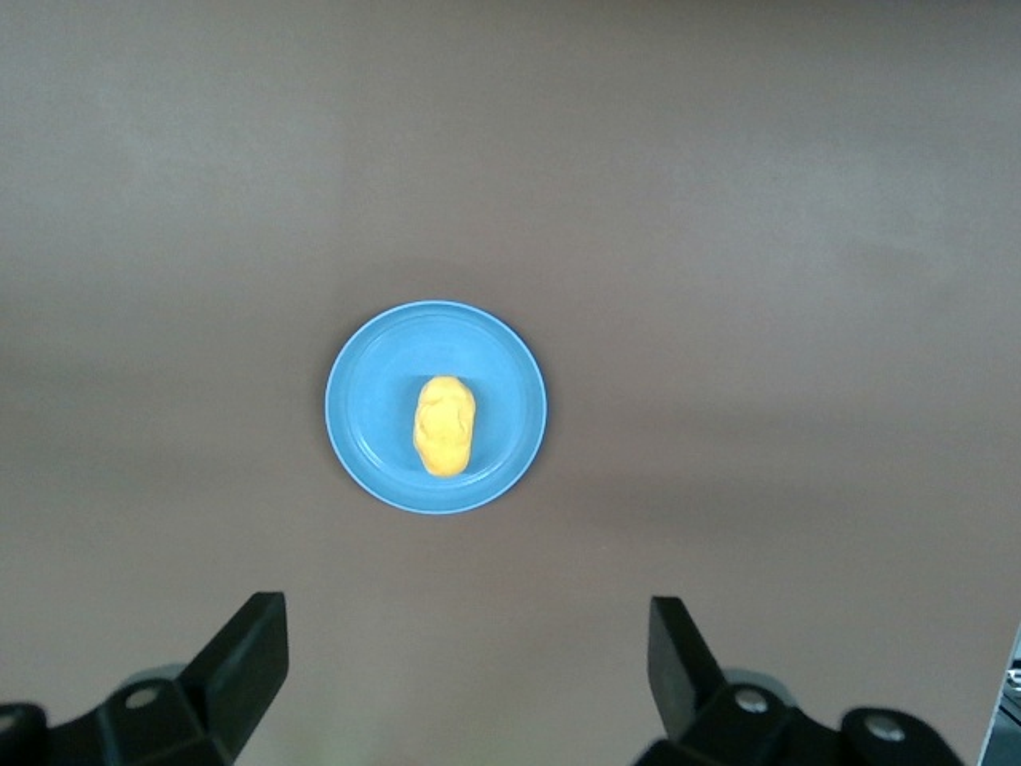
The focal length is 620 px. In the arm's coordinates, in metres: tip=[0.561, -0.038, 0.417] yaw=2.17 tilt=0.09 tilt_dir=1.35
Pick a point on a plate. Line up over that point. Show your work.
Plate: at (503, 375)
Going straight down, the gripper lands at: (471, 371)
Gap right in the picture ~ 0.029 m
Gap up in the picture ~ -0.004 m
Picture right, in the arm's axes = (cos(yaw), sin(yaw)) = (cos(2.17), sin(2.17)) = (-0.564, 0.826)
Picture up, in the arm's axes = (-sin(yaw), cos(yaw)) = (-0.826, -0.564)
Move = gap right * picture right + gap up * picture up = 0.029 * (-0.564, 0.826) + (-0.004) * (-0.826, -0.564) = (-0.013, 0.026) m
Target = tip + move = (0.561, -0.038) + (-0.013, 0.026) = (0.548, -0.012) m
Length of the move = sqrt((-0.013)**2 + 0.026**2) = 0.029 m
Already lined up (within 0.02 m)? 0.029 >= 0.02, so no
